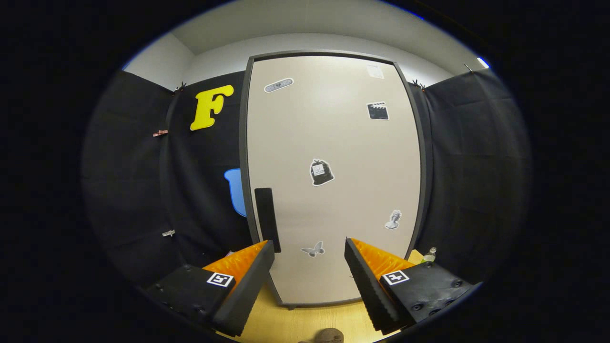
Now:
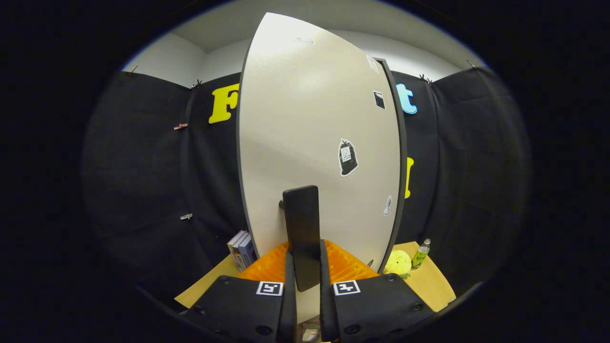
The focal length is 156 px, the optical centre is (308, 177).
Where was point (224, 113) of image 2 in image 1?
[207, 119]
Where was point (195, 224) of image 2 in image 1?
[179, 241]
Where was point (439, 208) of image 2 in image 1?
[431, 213]
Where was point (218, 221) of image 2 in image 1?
[204, 238]
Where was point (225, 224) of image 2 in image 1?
[211, 241]
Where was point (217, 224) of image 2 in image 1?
[203, 241]
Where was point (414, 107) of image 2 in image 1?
hidden
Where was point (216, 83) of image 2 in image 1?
[201, 85]
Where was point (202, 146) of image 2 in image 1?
[183, 156]
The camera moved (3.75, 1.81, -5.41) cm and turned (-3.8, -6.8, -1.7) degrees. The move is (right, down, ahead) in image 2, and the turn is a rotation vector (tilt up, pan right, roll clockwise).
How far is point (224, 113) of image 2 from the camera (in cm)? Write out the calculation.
Match in image 1: (207, 119)
Lens distortion: too large to triangulate
Depth: about 80.0 cm
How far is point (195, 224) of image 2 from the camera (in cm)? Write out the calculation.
Match in image 1: (179, 241)
Lens distortion: too large to triangulate
Depth: about 82.8 cm
